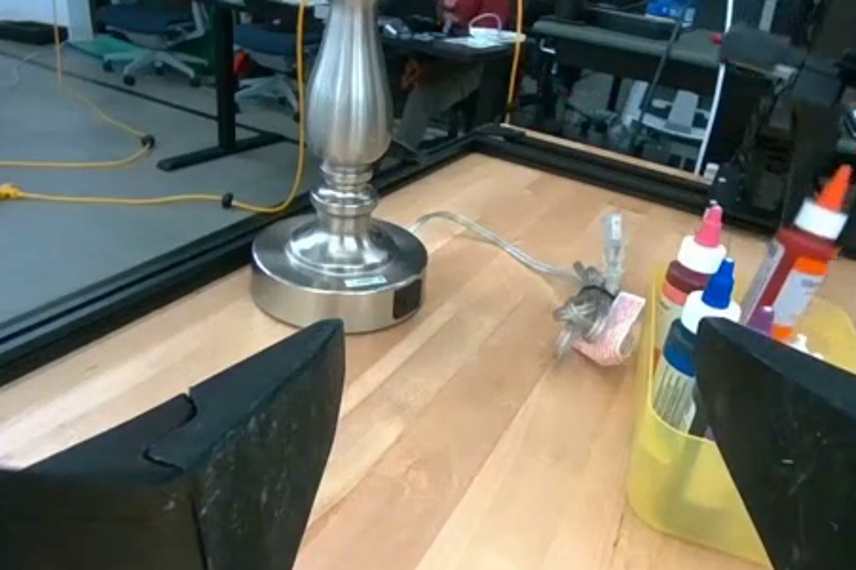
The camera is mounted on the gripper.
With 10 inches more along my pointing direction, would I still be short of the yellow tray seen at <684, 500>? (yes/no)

no

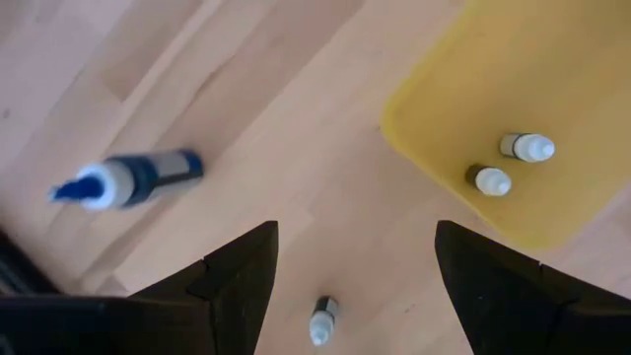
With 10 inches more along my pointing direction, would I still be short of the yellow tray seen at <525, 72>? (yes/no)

no

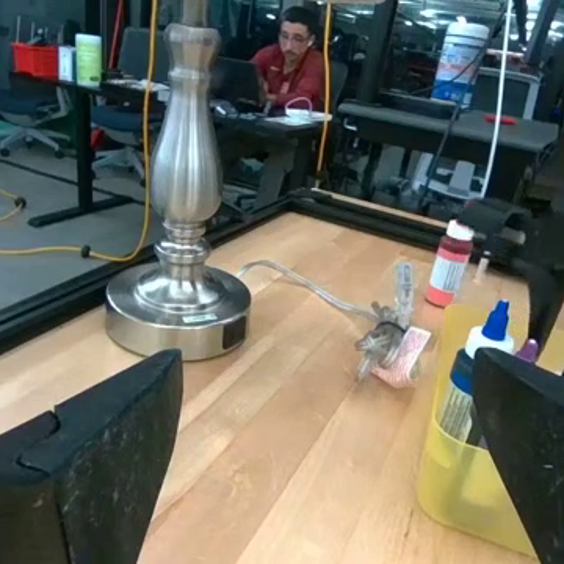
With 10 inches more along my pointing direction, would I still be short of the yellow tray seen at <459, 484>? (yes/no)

no

